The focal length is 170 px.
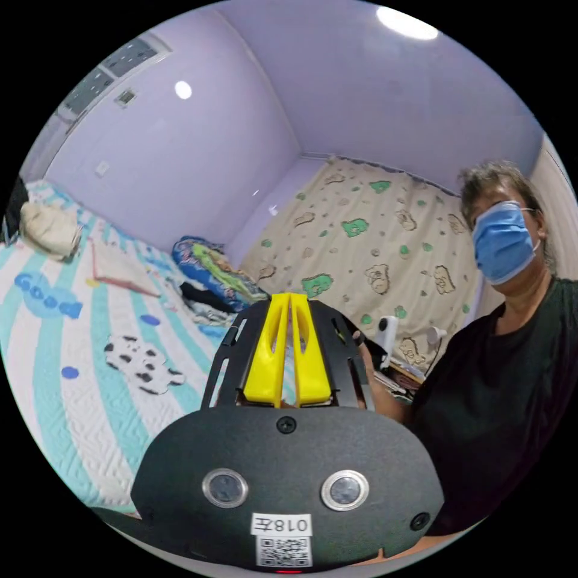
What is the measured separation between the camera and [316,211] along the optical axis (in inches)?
90.07

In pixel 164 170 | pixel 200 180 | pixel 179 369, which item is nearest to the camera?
pixel 179 369

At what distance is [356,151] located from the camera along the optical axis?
2.20 meters

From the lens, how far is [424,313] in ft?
5.17

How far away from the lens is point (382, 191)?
6.751 ft

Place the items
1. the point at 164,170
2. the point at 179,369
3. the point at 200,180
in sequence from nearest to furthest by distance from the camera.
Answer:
the point at 179,369
the point at 164,170
the point at 200,180

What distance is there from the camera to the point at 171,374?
443 mm

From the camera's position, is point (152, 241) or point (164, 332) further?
point (152, 241)

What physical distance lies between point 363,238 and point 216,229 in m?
2.19

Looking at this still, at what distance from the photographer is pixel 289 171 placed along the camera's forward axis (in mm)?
2818

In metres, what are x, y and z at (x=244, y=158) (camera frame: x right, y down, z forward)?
(-0.742, -2.167, 2.093)

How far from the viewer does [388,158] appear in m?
1.98

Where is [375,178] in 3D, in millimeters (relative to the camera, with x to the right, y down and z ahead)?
(1350, -1879, 2143)

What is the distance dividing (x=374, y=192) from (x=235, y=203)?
86.62 inches

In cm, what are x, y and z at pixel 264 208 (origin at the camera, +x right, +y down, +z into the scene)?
(-47.5, -153.0, 272.0)

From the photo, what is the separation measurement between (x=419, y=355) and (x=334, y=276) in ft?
4.54

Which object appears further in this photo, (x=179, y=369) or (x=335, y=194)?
(x=335, y=194)

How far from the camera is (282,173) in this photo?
2.80m

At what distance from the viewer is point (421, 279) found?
1660 millimetres

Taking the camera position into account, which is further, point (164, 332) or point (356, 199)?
point (356, 199)

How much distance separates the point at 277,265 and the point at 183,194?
163.7 centimetres

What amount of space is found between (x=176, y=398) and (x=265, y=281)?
1.94 metres

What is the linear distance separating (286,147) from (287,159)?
251 millimetres
